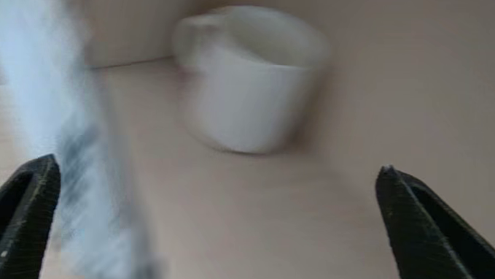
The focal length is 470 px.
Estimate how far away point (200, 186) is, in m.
0.384
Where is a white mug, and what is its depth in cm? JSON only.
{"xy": [254, 79], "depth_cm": 35.9}
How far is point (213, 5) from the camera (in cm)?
46.4
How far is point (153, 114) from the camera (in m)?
0.435
